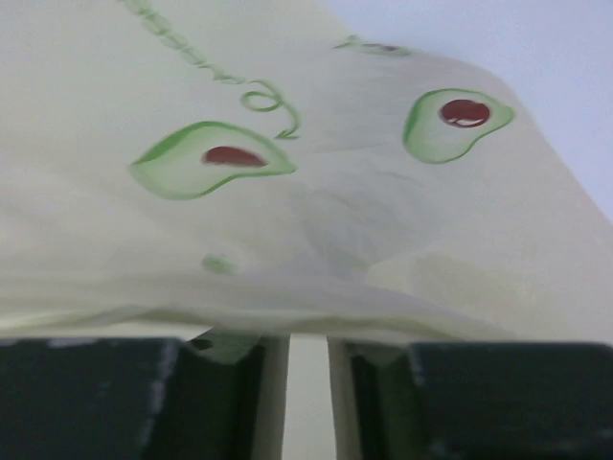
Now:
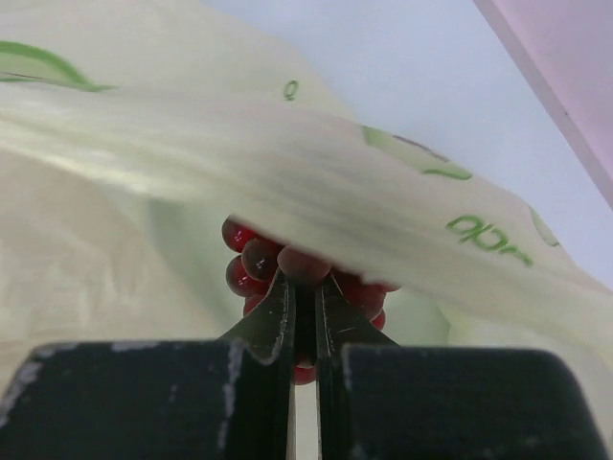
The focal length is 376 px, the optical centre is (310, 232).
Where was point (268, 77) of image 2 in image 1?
out of view
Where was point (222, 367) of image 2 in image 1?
on the gripper
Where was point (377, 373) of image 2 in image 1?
on the gripper
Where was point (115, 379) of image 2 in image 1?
on the gripper
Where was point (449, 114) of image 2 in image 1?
out of view
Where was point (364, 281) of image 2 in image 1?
moved
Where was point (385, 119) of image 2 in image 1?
out of view
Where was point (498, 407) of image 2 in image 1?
on the gripper
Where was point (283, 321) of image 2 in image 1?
on the gripper
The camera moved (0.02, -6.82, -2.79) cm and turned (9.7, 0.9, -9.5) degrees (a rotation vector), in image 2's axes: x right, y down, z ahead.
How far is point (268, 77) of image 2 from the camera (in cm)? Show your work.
Match in image 1: out of view, so can't triangulate
Depth ≈ 32.7 cm
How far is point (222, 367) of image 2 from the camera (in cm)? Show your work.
Match in image 1: it moves with the camera, so can't triangulate
Depth ≈ 3.3 cm
